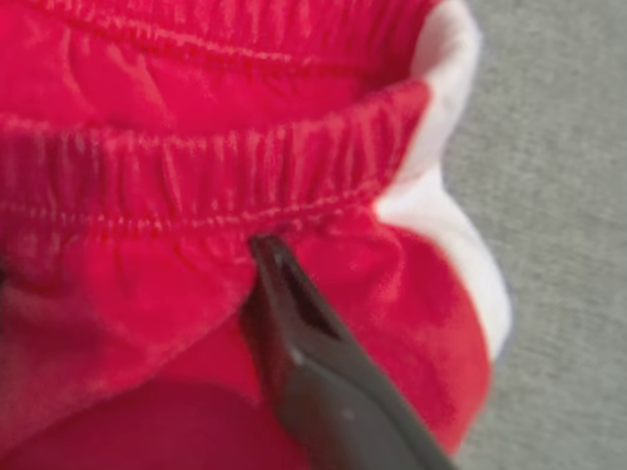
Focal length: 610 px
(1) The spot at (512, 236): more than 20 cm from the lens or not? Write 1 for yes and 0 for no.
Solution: 0
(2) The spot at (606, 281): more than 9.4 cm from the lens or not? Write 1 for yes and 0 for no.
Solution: 1
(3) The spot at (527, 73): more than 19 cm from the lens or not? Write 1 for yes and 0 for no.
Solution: 0
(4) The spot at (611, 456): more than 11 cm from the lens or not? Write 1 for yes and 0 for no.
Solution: 1
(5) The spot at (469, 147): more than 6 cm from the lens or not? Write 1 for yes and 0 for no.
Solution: 1
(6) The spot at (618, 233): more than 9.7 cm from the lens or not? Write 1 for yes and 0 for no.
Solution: 1
